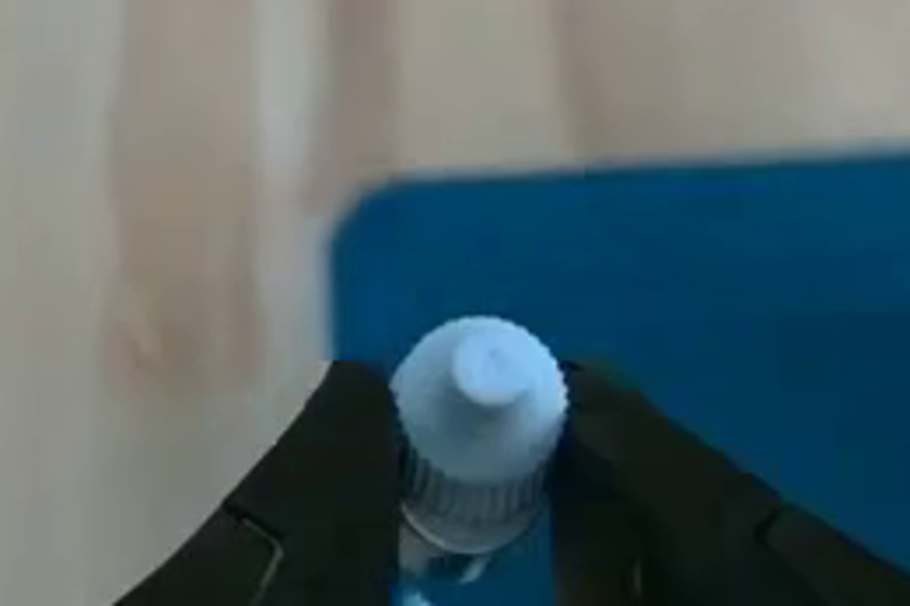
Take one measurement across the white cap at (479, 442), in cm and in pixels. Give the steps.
True span ≈ 2.1 cm
Endpoints: (479, 320), (479, 551)
Span in pixels = 551 - 320 = 231 px
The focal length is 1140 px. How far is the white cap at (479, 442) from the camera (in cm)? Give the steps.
Depth = focal length · true span / span in pixels = 1140 · 2.1 / 231 = 10.4 cm
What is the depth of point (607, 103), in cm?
34.0
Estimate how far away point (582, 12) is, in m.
0.356
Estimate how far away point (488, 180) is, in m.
0.255
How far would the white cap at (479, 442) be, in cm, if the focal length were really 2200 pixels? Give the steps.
Depth = focal length · true span / span in pixels = 2200 · 2.1 / 231 = 20.0 cm
